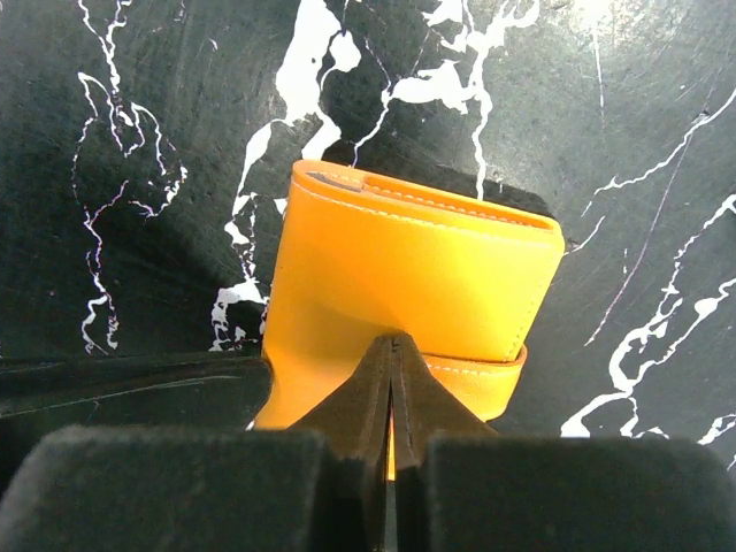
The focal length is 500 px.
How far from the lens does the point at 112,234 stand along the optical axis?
150mm

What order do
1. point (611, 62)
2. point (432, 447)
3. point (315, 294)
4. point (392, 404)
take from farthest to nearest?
point (315, 294) → point (611, 62) → point (392, 404) → point (432, 447)

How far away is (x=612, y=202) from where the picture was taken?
0.450ft

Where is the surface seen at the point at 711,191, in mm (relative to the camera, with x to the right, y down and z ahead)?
(96, -24, 134)

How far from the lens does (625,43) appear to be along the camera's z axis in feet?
0.379

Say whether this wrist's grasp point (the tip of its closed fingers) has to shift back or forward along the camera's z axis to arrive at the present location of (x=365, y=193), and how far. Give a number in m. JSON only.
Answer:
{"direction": "back", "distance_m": 0.022}

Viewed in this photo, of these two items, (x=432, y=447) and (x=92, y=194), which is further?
(x=92, y=194)

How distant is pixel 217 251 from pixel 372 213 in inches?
2.08

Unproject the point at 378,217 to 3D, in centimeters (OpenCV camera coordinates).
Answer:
(0.3, -1.5, 12.7)

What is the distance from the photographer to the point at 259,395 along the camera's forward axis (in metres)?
0.152

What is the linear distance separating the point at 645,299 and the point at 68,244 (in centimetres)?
17.8

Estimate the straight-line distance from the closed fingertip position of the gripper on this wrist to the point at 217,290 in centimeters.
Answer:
5.7

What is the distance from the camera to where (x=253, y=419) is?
168 millimetres

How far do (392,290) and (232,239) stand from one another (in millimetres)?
50

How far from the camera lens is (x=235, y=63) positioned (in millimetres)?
123

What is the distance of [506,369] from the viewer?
0.145 metres

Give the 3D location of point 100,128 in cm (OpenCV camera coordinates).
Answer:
(-6.9, -3.8, 13.3)

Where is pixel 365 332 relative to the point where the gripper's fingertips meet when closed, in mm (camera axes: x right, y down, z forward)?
(-8, -4, -4)

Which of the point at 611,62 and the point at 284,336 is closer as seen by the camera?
the point at 611,62

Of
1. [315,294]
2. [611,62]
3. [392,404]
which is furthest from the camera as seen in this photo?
[315,294]

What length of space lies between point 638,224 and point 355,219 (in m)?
0.083

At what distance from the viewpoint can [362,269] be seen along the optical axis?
0.443 ft

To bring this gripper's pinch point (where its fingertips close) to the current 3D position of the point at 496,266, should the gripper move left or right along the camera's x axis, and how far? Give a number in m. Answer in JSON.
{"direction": "right", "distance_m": 0.027}

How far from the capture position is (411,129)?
12.9cm

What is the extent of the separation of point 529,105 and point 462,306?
0.055 metres

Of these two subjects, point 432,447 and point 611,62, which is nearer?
point 432,447

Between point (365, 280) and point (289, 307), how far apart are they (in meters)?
0.026
